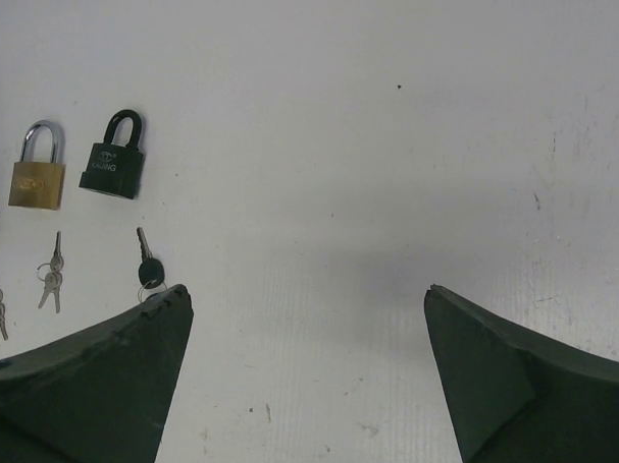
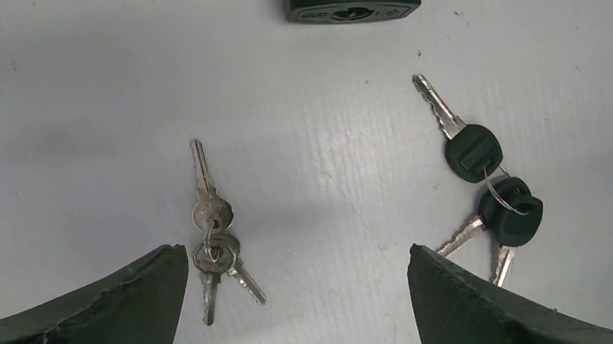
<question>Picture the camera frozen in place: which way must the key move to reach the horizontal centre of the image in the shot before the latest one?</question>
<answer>right</answer>
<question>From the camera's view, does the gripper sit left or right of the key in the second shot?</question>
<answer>left</answer>
